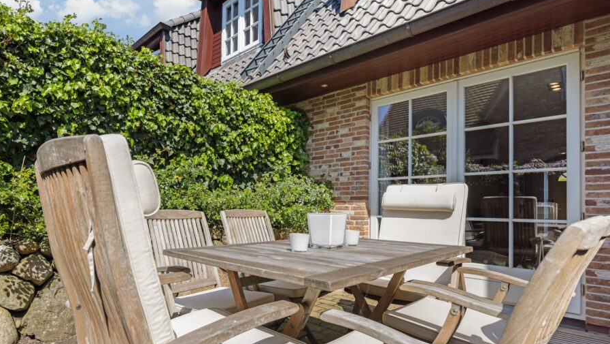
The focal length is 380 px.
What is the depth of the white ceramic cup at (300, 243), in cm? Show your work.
Edge pixels: (289, 240), (309, 240)
True size ≈ 10.7 cm
Size in pixels = 309 - 289 = 20 px
Distance = focal length × true size / size in pixels = 380 × 10.7 / 20 = 203.3 cm
